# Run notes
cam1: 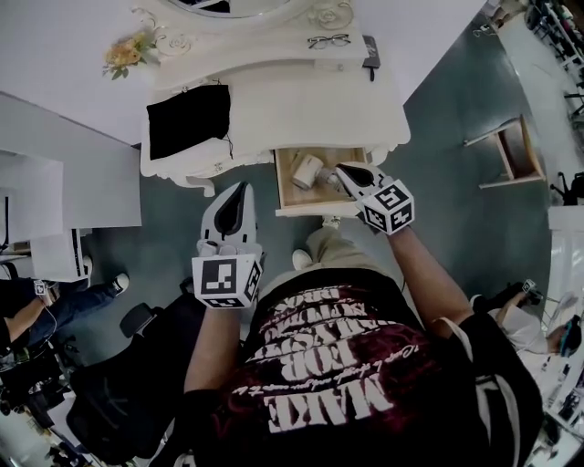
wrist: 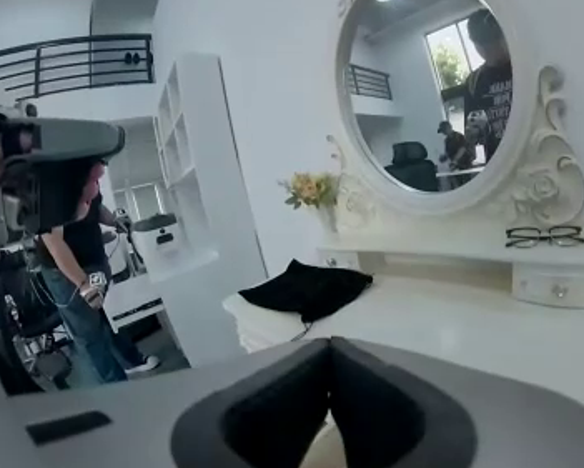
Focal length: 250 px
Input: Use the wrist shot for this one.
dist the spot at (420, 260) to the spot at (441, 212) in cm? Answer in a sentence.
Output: I'd say 16.8 cm.
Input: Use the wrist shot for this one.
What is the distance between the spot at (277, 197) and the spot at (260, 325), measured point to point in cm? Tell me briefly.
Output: Approximately 69.4 cm.
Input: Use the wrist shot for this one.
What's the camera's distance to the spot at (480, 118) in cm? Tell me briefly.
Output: Roughly 41.2 cm from the viewpoint.
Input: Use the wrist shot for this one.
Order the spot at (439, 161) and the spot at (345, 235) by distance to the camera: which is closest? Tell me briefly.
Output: Should be the spot at (439, 161).
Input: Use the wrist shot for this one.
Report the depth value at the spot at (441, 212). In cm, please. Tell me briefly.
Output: Somewhere near 52.8 cm.
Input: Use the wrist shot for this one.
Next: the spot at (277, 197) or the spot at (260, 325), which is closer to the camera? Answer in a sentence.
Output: The spot at (260, 325) sits closer.
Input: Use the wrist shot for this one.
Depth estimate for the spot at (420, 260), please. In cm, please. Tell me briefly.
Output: About 63.7 cm from the camera.
